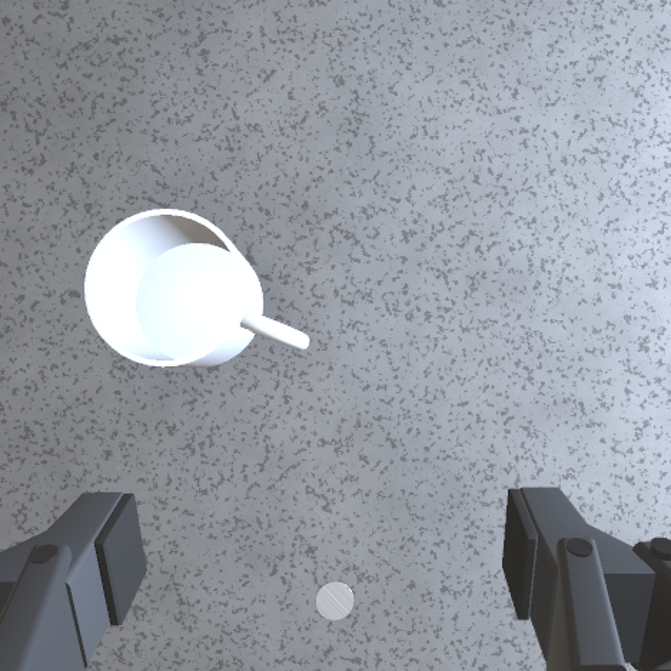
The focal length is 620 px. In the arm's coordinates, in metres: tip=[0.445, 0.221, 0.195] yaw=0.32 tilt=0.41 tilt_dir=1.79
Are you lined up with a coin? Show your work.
Coin: at (334, 600)
Going straight down, the gripper lands at: (334, 427)
Gap right in the image ~ -0.002 m
Gap up in the image ~ -0.108 m
Image right, in the arm's axes = (cos(yaw), sin(yaw)) = (cos(0.32), sin(0.32)) = (0.949, 0.315)
Image up, in the arm's axes = (-sin(yaw), cos(yaw)) = (-0.315, 0.949)
Move = gap right * image right + gap up * image up = -0.002 * (0.949, 0.315) + (-0.108) * (-0.315, 0.949) = (0.032, -0.103) m
New position = tip + move = (0.445, 0.221) + (0.032, -0.103) = (0.477, 0.118) m
Distance to move = sqrt(0.032**2 + (-0.103)**2) = 0.108 m
Lined up (within 0.02 m)? 0.108 >= 0.02, so no
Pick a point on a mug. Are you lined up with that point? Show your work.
Mug: at (176, 294)
Going straight down, the gripper lands at: (334, 427)
Gap right in the image ~ -0.099 m
Gap up in the image ~ 0.086 m
Image right, in the arm's axes = (cos(yaw), sin(yaw)) = (cos(0.32), sin(0.32)) = (0.949, 0.315)
Image up, in the arm's axes = (-sin(yaw), cos(yaw)) = (-0.315, 0.949)
Move = gap right * image right + gap up * image up = -0.099 * (0.949, 0.315) + 0.086 * (-0.315, 0.949) = (-0.121, 0.050) m
New position = tip + move = (0.445, 0.221) + (-0.121, 0.050) = (0.324, 0.271) m
Distance to move = sqrt((-0.121)**2 + 0.050**2) = 0.131 m
Lined up (within 0.02 m)? 0.131 >= 0.02, so no
